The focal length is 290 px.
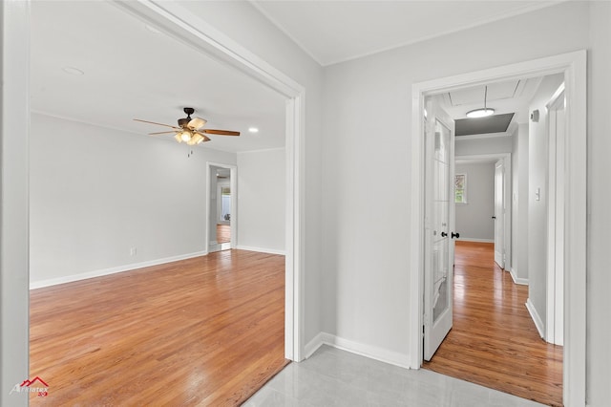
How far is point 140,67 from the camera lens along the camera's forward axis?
2.82 m

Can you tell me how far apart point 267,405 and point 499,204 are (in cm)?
629

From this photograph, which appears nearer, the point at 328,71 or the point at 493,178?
the point at 328,71

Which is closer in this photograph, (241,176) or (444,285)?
(444,285)

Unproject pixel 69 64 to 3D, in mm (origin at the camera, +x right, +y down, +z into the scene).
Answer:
(-2218, -1304, 2752)

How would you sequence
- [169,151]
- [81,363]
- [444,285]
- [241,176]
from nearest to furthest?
1. [81,363]
2. [444,285]
3. [169,151]
4. [241,176]

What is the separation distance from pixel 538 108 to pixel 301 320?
3481 millimetres

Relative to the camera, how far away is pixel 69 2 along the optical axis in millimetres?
1901

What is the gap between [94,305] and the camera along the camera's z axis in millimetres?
3670

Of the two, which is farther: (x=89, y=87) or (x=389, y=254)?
(x=89, y=87)

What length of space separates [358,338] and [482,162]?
8.80m

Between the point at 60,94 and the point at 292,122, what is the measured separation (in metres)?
3.18

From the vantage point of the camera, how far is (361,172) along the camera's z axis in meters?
2.52

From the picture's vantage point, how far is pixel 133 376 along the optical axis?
2.18 meters

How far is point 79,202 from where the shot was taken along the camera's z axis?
15.6 ft

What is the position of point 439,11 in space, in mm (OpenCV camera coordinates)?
(905, -1292, 1979)

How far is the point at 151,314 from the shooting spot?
338 centimetres

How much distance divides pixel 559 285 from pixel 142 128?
241 inches

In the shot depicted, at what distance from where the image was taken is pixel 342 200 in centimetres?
261

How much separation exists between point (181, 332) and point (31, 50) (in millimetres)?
2824

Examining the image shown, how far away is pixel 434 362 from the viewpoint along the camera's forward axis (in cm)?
237

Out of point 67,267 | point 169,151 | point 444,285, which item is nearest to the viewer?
point 444,285

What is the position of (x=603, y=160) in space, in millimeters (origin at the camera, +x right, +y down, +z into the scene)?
(1616, -230, 1588)
